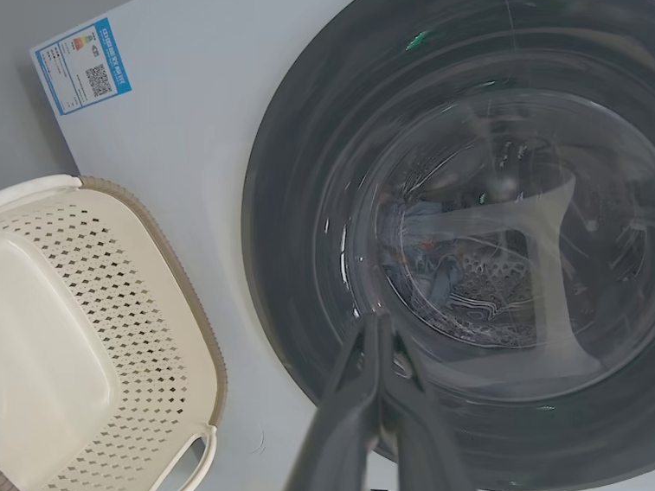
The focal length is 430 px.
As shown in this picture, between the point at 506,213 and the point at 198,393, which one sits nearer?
the point at 506,213

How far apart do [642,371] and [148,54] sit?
0.496 metres

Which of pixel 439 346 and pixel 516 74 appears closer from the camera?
pixel 516 74

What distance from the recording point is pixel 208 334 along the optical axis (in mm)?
442

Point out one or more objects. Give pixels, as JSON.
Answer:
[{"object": "glass bowl", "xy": [516, 235]}]

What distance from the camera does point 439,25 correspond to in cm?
27.2

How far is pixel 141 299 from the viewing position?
442 millimetres

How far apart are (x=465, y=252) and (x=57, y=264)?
389 millimetres

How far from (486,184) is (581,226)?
0.083 meters

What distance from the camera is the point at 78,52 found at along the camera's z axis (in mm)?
380

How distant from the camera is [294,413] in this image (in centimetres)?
46.9

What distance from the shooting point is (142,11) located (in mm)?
346

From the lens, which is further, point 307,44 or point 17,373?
point 17,373

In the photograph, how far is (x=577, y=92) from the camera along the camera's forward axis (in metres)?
0.270

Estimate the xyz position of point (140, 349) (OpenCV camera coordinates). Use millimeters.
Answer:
(-197, 110, 465)

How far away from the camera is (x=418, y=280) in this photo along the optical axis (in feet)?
1.245

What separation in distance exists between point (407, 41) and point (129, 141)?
0.264 meters

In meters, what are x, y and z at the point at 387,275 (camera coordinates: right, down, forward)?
(0.055, 0.027, 0.382)
